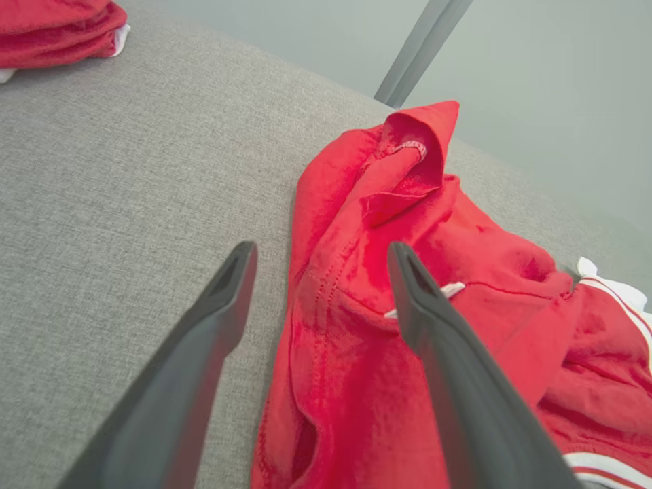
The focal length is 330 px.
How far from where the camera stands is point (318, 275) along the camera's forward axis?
0.488 ft

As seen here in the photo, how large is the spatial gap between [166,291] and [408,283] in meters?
0.116

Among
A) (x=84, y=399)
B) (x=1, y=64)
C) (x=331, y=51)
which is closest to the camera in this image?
(x=84, y=399)

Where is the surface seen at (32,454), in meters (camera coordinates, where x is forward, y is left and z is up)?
(0.108, 0.103, -0.074)

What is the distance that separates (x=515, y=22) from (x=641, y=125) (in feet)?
1.216

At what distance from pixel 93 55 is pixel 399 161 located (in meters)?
0.218

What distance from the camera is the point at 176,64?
0.810ft

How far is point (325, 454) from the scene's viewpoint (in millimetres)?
128

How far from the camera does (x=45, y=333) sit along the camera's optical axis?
0.125m

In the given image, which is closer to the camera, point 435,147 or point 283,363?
point 283,363

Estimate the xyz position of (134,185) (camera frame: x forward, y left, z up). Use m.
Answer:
(0.174, 0.104, 0.032)

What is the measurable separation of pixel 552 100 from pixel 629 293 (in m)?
0.538

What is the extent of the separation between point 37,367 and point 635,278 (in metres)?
0.526

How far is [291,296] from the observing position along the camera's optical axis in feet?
0.554

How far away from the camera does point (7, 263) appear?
131 mm

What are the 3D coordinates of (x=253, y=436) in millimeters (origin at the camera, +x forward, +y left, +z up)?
(140, 30, -81)

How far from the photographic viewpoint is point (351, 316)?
14.5cm

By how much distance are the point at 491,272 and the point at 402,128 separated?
0.326ft

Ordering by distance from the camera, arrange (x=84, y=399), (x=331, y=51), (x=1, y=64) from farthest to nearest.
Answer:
(x=331, y=51) > (x=1, y=64) > (x=84, y=399)

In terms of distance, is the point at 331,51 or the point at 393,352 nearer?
the point at 393,352

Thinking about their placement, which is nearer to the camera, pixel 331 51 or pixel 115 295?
pixel 115 295

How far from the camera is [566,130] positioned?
69.9 cm

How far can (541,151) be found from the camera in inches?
29.11
